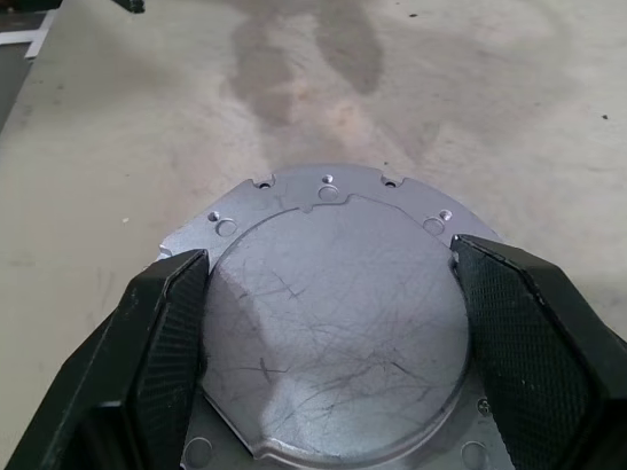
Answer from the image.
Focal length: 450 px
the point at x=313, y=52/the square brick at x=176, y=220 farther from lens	Not visible.
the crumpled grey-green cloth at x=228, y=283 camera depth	Not in this picture.
the lid at x=336, y=322 depth (from camera)	9.3 centimeters.
range to the point at x=494, y=158	15.7 centimeters.
